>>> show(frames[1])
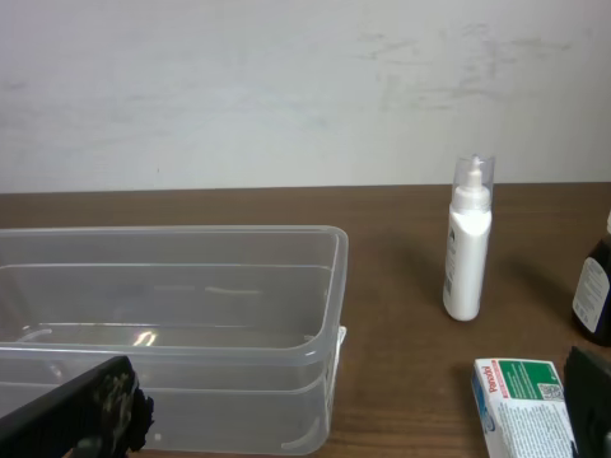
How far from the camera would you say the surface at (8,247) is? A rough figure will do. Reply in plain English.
Looks like 36 cm.
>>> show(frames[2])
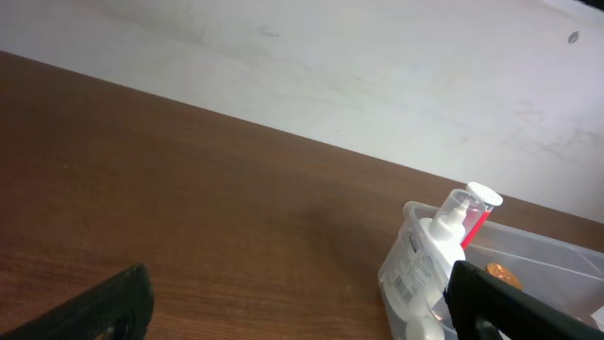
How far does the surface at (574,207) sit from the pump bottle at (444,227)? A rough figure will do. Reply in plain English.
I'd say 74 cm.
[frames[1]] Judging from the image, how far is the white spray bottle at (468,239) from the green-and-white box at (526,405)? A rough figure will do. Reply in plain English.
Around 12 cm.
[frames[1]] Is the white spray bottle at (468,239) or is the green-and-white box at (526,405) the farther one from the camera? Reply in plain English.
The white spray bottle is further.
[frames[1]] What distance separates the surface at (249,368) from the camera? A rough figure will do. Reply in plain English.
Somewhere near 21 cm.
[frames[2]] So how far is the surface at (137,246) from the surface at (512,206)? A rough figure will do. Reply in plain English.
It comes to 75 cm.
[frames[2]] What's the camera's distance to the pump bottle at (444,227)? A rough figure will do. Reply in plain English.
I'd estimate 27 cm.
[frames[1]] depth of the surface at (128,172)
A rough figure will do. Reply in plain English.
Its depth is about 68 cm.
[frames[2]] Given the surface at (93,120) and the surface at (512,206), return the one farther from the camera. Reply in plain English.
The surface at (512,206), by depth.
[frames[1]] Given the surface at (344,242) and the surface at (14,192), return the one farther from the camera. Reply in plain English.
The surface at (14,192) is more distant.
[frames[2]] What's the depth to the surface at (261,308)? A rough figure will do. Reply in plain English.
Depth: 28 cm.
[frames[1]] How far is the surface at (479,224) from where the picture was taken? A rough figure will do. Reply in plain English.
30 cm, roughly.
